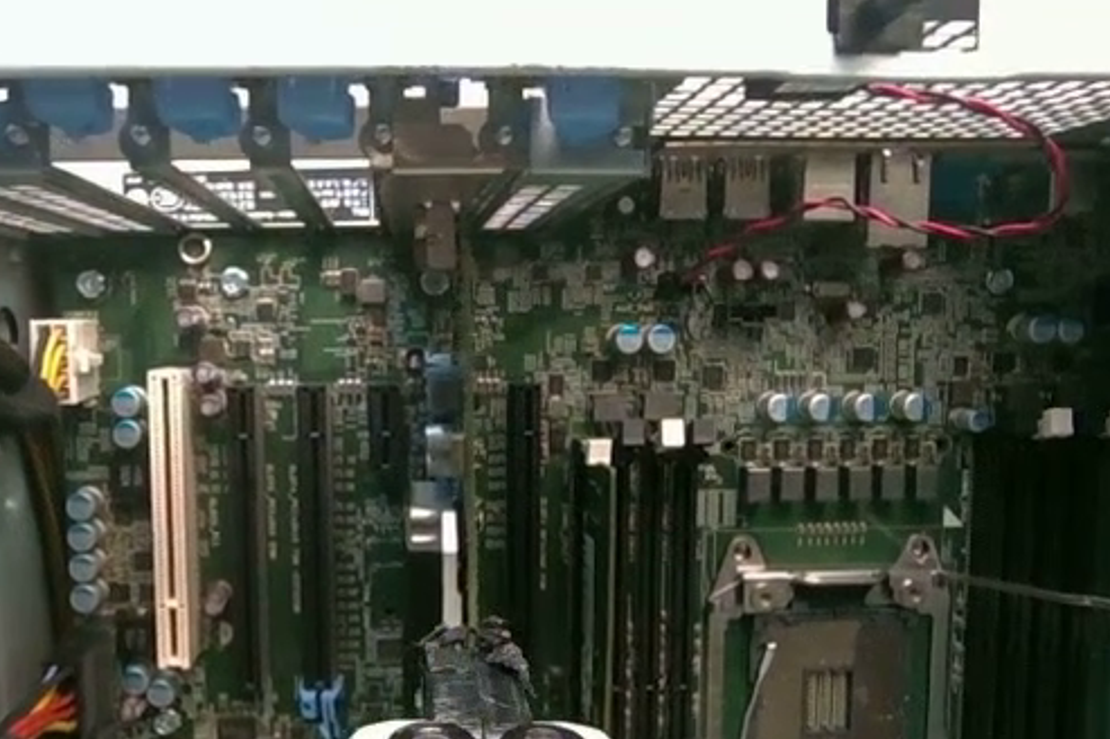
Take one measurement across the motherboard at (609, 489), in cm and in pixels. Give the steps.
Physical span ≈ 27.3 cm
Edges: (70, 486), (972, 492)
Span in pixels = √((972 - 70)² + (492 - 486)²) = 902 px
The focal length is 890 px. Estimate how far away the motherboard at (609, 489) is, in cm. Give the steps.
Distance = focal length · physical span / span in pixels = 890 · 27.3 / 902 = 26.9 cm
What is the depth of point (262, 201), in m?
0.21
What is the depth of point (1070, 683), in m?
0.28
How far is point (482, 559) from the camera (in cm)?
26.6
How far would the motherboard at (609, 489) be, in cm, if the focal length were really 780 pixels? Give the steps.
Distance = focal length · physical span / span in pixels = 780 · 27.3 / 902 = 23.6 cm
